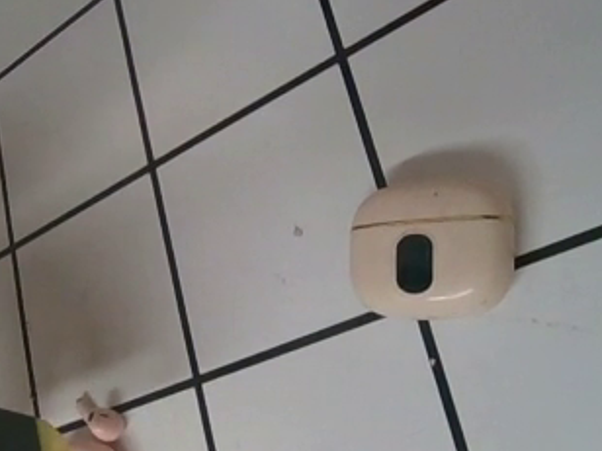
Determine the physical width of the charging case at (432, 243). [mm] 52
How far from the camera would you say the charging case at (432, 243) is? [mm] 241
